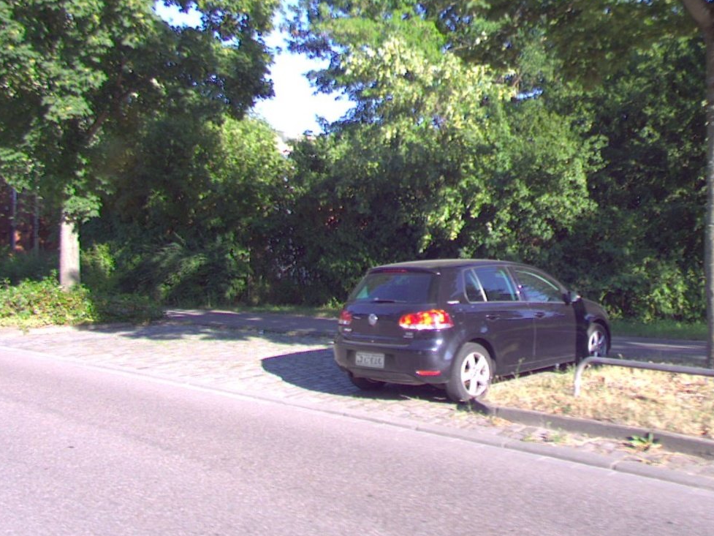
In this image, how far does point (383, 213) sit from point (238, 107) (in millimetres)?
4588

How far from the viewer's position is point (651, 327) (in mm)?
12975

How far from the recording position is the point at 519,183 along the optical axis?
15.5m

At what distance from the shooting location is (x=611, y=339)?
946 cm

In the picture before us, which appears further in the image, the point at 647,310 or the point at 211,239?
the point at 211,239

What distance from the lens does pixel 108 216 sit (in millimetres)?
28922

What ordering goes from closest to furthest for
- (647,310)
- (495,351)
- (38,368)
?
(495,351) < (38,368) < (647,310)

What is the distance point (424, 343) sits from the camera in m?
7.23

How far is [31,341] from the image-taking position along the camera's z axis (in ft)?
53.3

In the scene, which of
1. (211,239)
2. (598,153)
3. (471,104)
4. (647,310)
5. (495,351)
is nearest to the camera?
(495,351)

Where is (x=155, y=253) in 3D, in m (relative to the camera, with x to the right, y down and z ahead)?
(-6.60, -0.49, 25.06)

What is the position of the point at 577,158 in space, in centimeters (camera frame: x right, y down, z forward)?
(473, -229, 1514)

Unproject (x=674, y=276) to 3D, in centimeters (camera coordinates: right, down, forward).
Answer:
(628, 17, 1388)

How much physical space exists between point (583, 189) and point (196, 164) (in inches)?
531

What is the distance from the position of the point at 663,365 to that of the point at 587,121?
11141mm

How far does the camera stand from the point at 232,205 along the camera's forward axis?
78.6 ft

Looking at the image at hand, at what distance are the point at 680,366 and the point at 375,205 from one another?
11.9 metres

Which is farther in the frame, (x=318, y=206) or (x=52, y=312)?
(x=318, y=206)

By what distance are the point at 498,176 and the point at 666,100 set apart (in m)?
3.99

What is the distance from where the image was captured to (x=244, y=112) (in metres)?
19.3

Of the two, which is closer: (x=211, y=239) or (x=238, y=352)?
(x=238, y=352)

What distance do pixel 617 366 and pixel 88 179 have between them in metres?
13.5

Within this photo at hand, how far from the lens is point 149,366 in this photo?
38.4 feet
